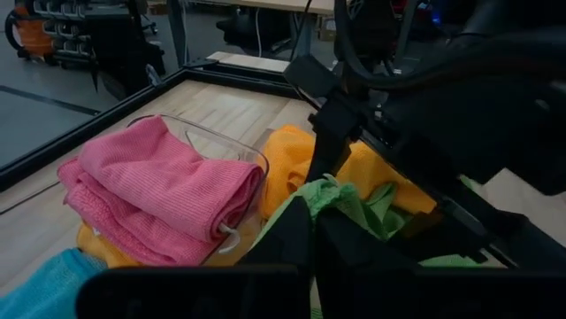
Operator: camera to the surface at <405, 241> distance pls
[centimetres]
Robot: 16.4 centimetres or so.
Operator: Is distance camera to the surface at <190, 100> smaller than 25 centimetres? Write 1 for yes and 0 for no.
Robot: 0
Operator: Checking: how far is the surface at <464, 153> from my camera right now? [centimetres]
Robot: Its depth is about 11.1 centimetres.
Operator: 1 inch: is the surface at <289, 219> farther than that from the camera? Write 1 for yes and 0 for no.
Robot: 1
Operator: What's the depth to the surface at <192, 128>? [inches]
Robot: I'd say 18.7 inches.
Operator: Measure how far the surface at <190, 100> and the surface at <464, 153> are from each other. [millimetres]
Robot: Roughly 521 millimetres.
